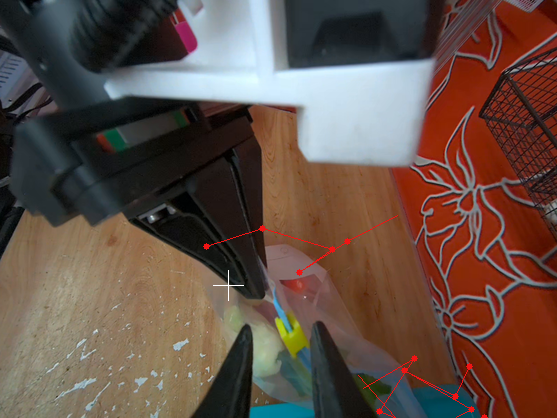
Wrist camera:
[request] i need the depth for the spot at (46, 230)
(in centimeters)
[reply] 34.1
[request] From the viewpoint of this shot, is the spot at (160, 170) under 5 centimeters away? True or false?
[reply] False.
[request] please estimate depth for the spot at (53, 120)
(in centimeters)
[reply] 6.2
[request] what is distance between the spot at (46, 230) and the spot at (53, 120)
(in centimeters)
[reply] 39.2
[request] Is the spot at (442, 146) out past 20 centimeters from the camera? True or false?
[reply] True.
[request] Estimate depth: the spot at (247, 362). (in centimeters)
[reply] 8.1
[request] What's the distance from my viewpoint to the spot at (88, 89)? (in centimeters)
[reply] 8.3
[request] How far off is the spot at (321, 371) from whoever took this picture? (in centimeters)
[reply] 7.4
